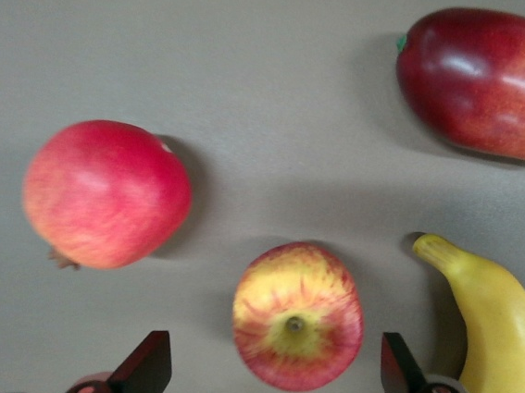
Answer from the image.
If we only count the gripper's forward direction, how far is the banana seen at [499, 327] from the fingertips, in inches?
Around 1.3 in.

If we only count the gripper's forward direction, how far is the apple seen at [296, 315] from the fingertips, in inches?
Around 0.4 in.

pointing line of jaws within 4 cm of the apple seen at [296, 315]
Yes.

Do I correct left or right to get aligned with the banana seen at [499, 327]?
Right.

